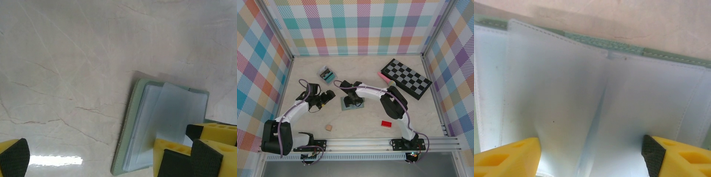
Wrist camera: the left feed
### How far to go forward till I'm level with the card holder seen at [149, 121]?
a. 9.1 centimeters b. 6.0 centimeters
a.

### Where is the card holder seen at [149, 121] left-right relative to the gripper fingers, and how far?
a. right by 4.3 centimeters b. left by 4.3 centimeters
a.

